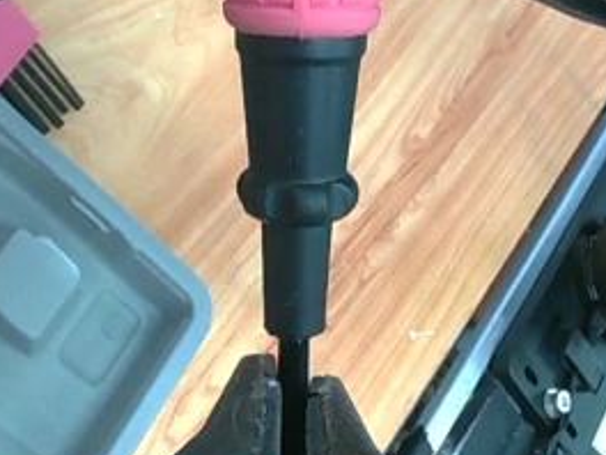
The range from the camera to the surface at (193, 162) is 33.7 centimeters.
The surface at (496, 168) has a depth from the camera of 45.0 centimeters.
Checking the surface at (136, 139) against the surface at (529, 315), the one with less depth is the surface at (136, 139).
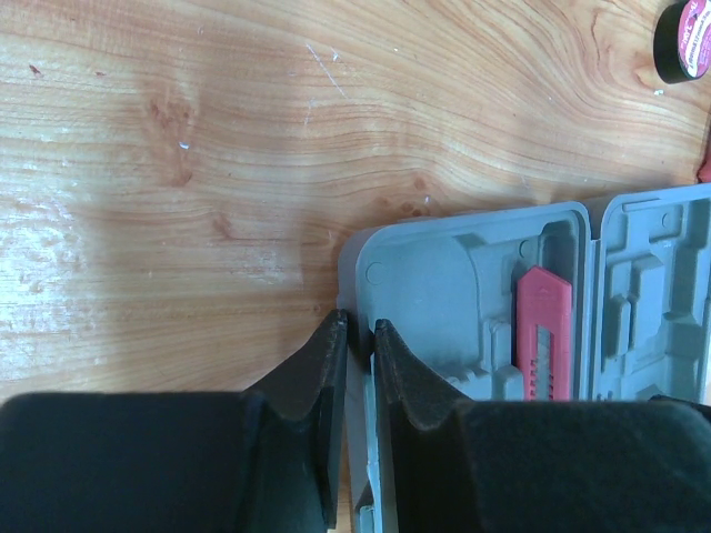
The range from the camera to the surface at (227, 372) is 14.4 centimeters.
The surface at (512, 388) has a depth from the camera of 19.5 centimeters.
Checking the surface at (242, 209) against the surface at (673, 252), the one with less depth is the surface at (242, 209).
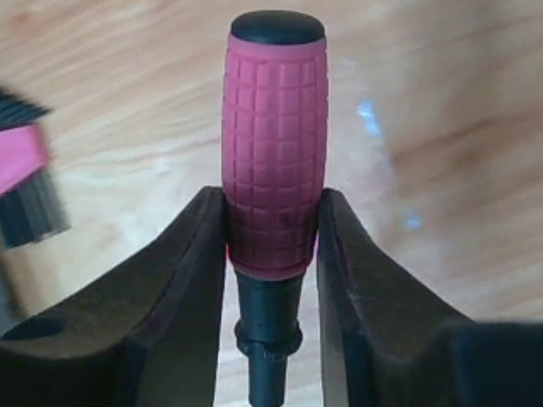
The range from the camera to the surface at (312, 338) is 22.1 centimeters.
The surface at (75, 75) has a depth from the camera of 24.5 centimeters.
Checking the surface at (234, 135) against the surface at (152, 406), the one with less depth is the surface at (152, 406).
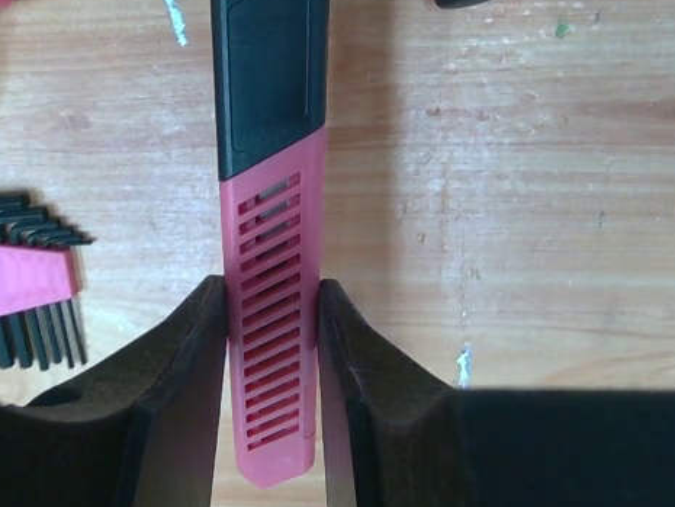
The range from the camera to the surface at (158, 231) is 17.6 centimeters.
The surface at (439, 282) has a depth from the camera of 17.6 centimeters.
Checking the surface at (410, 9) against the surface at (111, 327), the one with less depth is the surface at (410, 9).
